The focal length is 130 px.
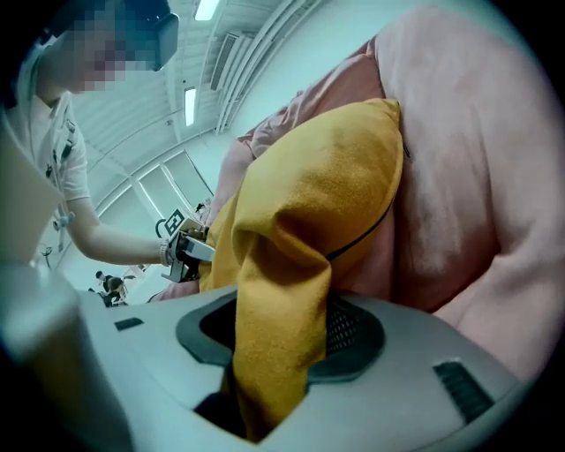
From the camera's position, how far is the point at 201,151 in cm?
337.5

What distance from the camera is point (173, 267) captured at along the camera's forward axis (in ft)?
0.72

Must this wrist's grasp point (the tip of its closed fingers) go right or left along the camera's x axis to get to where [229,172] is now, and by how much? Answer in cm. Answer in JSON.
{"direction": "left", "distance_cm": 16.5}

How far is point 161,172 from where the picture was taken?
2915 millimetres

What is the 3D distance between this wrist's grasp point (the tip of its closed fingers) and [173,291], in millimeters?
361

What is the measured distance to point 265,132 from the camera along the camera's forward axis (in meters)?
0.30

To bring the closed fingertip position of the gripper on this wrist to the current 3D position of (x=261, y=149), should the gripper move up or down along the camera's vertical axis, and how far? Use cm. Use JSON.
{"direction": "up", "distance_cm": 24.1}

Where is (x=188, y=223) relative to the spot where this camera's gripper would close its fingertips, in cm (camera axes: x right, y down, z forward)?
(-18.7, -4.6, 13.5)

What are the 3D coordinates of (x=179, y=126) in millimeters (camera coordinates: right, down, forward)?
(-2391, -2169, 2240)

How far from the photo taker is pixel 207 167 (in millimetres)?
3527

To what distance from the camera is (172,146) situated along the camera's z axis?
107.31 inches

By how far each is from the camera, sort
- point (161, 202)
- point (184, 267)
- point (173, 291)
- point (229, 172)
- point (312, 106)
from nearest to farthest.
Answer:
1. point (312, 106)
2. point (184, 267)
3. point (173, 291)
4. point (229, 172)
5. point (161, 202)

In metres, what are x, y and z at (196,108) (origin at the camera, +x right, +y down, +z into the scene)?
(-1.947, -2.525, 2.146)

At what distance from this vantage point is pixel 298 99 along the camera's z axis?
214mm

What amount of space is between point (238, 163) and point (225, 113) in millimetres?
3606

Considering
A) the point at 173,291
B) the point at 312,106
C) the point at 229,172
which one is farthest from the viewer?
the point at 229,172

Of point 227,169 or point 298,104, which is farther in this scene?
point 227,169

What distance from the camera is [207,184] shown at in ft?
11.86

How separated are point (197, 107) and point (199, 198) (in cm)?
242.9

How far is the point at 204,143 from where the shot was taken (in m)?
3.37

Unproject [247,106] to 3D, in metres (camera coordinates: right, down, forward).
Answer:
(-0.840, -2.706, 2.545)

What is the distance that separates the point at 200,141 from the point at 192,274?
456.8 cm

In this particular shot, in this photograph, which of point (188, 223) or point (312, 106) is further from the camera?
point (188, 223)

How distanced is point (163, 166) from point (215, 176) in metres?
1.59

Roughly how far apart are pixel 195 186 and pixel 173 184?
2.116ft

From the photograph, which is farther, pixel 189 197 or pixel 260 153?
pixel 189 197

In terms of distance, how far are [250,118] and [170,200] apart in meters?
3.10
